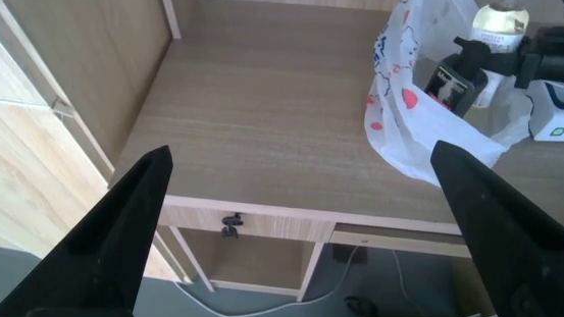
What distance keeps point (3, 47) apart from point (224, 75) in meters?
0.312

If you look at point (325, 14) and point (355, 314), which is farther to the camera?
point (355, 314)

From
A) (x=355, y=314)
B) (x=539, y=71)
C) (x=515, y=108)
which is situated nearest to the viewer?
(x=539, y=71)

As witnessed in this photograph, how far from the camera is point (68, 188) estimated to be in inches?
21.07

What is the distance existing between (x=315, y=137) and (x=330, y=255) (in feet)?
2.348

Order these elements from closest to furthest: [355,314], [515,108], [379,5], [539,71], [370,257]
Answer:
[539,71], [515,108], [379,5], [355,314], [370,257]

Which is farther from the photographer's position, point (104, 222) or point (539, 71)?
point (539, 71)

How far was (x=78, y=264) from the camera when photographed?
7.5 centimetres

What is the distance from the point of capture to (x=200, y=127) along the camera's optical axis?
50.1cm

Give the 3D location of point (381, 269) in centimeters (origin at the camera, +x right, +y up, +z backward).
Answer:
(32.0, -35.9, -109.3)

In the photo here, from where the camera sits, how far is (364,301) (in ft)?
3.383

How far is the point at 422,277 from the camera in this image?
1083 mm

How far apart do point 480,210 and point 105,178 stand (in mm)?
508

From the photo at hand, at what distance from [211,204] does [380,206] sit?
0.219 meters

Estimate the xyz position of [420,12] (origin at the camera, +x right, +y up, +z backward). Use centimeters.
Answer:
(19.1, 20.1, -48.1)

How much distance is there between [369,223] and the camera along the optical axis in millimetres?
442

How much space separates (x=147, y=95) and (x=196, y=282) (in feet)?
2.271

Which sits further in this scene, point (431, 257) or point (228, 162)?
point (431, 257)

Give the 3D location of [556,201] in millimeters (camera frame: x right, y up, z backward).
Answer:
(366, -57, -464)

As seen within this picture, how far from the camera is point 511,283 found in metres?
0.088

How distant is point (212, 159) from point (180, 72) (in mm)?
193

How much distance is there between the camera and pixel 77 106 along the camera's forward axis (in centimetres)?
40.0

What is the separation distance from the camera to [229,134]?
0.498 m
